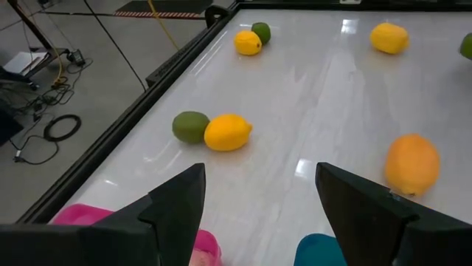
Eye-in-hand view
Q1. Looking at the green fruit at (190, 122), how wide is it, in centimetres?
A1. I'd say 4.9 cm.

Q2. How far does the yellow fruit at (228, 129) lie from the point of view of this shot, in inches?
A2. The depth is 13.5 in.

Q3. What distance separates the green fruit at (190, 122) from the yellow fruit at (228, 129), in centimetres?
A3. That's roughly 6.3 cm.

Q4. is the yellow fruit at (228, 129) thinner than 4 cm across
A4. no

